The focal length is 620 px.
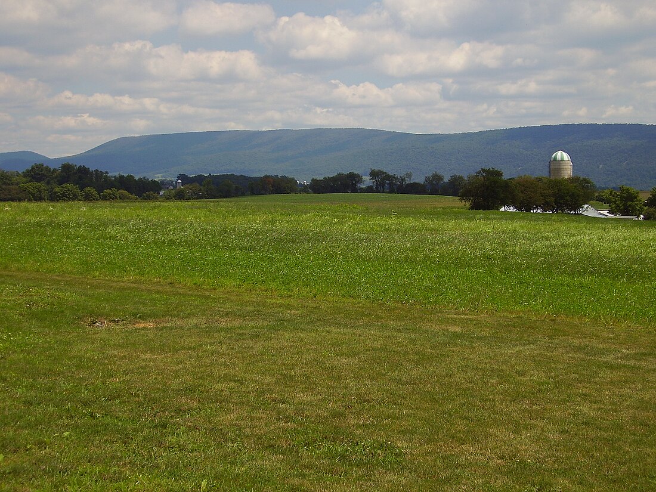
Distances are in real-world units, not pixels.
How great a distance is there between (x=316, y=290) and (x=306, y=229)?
1759 cm

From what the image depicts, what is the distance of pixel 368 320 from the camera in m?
18.6

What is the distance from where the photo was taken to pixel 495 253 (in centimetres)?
3184

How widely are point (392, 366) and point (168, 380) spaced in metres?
4.46

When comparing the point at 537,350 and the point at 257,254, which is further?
the point at 257,254

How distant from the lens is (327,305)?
69.1ft

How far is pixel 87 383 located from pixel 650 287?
843 inches

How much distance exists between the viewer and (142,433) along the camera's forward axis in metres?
8.20

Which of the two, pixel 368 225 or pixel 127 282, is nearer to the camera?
pixel 127 282

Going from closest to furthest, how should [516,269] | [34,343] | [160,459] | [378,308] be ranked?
[160,459], [34,343], [378,308], [516,269]

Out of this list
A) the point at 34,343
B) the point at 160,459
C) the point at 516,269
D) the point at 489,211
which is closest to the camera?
the point at 160,459

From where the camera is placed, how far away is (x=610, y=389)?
37.4 feet

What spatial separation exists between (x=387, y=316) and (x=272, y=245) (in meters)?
15.6

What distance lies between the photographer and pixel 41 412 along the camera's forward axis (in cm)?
863

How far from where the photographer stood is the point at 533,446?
847 cm

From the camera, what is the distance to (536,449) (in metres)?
8.39

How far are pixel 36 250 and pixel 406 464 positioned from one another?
89.0ft

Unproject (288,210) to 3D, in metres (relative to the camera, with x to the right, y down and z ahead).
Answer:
(-4.47, -4.03, 69.38)

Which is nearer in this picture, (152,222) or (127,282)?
(127,282)

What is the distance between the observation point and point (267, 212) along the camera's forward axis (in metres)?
62.7

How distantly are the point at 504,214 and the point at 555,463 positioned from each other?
64.1 meters

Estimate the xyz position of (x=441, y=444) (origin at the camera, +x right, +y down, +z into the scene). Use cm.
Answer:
(156, 274, 849)

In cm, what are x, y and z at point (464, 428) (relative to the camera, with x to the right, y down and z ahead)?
(202, 271, 914)
